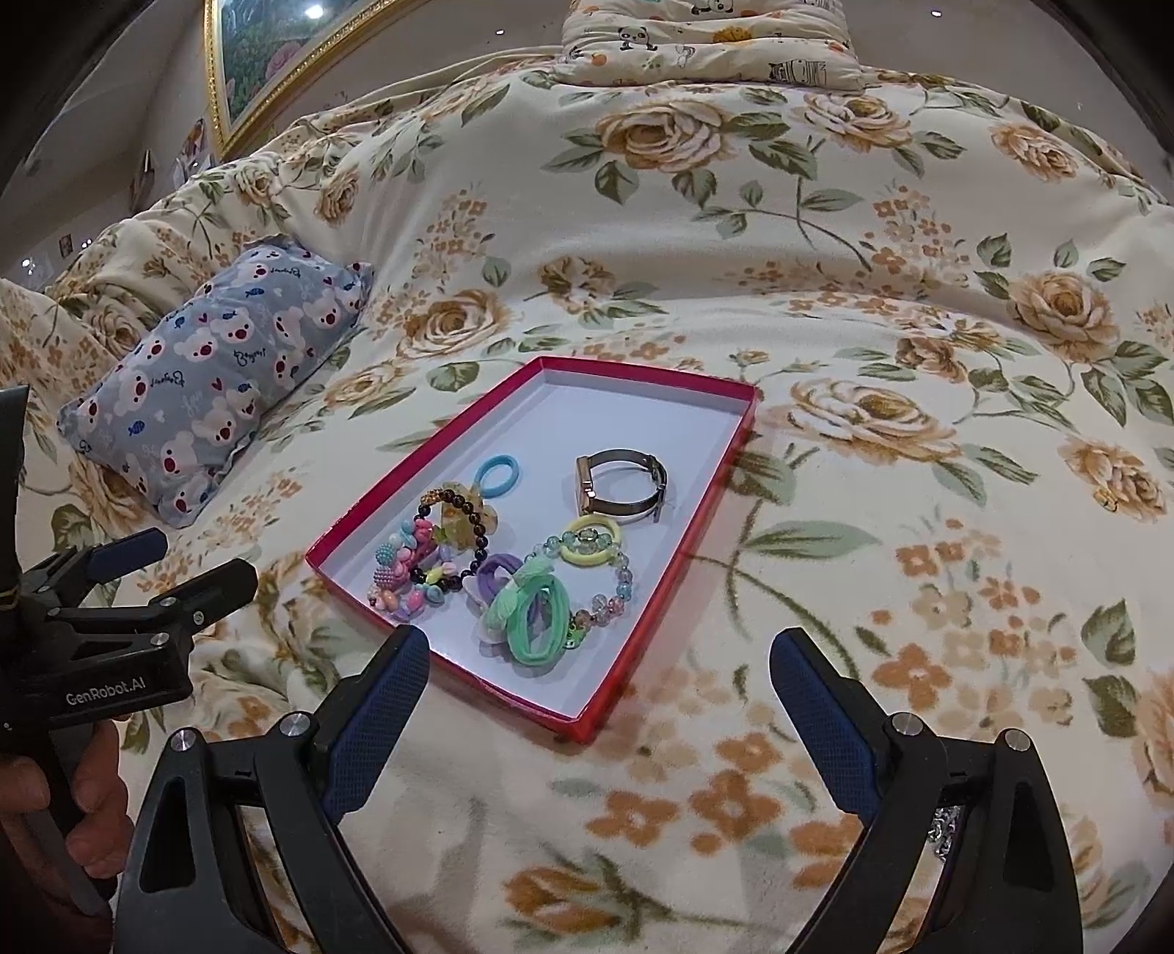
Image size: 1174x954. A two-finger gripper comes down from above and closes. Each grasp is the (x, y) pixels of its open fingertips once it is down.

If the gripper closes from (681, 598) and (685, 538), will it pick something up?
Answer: No

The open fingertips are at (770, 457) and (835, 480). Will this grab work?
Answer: No

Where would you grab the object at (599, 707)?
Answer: [[630, 581], [703, 628]]

